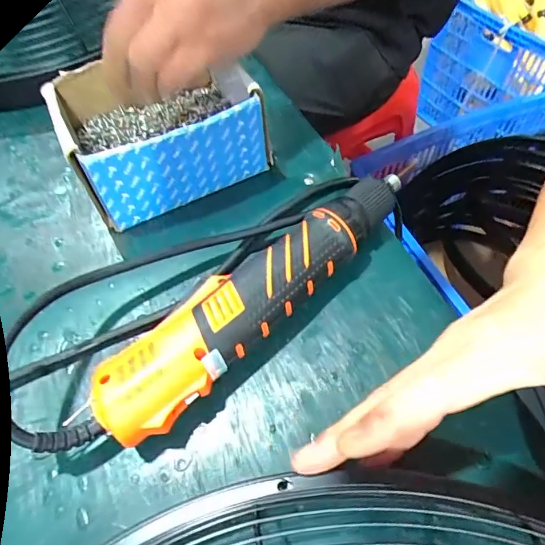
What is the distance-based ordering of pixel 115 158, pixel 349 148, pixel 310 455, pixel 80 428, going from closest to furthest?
pixel 310 455 → pixel 80 428 → pixel 115 158 → pixel 349 148

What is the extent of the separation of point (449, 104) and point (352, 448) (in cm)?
144.9

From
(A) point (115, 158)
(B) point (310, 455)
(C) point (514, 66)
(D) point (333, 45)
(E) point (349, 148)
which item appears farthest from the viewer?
(C) point (514, 66)

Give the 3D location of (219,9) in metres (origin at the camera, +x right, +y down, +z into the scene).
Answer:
(-0.031, -0.154, 0.248)

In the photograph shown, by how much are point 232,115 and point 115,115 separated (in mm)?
124

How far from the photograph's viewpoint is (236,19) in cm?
25.9

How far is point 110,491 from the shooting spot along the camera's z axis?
22.7 cm

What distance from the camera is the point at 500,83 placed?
1165 mm

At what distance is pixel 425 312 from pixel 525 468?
101 mm

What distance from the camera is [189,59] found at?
0.274m

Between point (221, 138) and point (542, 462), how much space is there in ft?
0.891

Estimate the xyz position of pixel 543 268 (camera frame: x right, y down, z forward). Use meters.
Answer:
(0.154, -0.002, 0.242)

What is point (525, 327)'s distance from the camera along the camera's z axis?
0.203 metres

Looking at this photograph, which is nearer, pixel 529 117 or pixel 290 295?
pixel 290 295

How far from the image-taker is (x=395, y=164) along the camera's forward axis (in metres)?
0.880

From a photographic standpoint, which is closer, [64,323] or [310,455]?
[310,455]

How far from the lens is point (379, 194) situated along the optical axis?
29.2 centimetres

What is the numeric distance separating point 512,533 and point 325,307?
0.151 meters

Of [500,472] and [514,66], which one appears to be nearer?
[500,472]

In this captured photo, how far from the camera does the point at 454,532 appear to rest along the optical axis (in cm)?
20.7

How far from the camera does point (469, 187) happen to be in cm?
96.8

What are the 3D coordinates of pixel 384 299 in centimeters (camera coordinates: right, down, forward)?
(7.5, 1.8, 28.6)

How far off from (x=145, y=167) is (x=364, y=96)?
50.5cm
